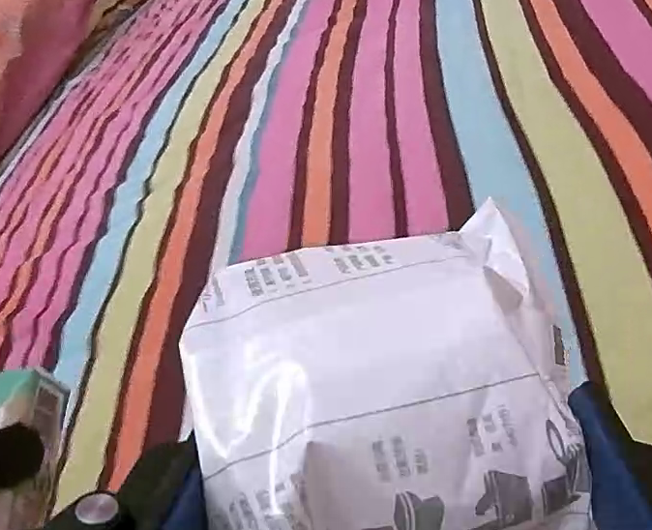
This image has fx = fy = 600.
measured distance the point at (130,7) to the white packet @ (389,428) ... 102.7 cm
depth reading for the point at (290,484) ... 9.2 cm
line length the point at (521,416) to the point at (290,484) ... 4.1 cm
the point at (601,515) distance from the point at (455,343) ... 4.1 cm
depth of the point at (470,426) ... 9.7 cm
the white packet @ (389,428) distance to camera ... 9.7 cm
